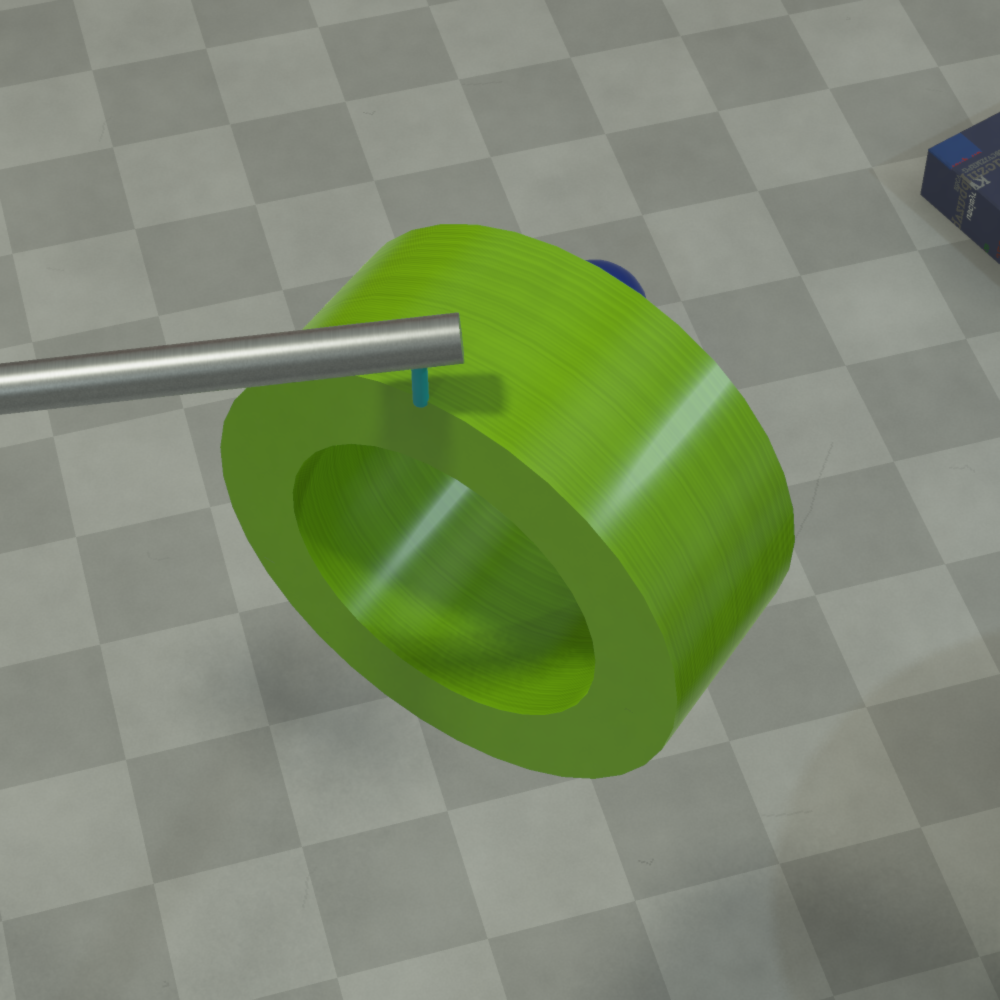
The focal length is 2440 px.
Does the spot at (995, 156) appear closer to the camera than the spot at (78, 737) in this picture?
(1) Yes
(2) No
(2)
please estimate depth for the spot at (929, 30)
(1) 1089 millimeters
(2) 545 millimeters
(1)
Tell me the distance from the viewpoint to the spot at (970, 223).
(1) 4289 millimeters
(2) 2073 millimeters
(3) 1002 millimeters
(3)
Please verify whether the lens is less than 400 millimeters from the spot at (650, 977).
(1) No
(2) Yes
(1)
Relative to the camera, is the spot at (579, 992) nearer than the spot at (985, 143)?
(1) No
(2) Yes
(2)
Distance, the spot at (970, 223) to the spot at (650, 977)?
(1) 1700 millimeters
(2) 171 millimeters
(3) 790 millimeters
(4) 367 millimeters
(4)
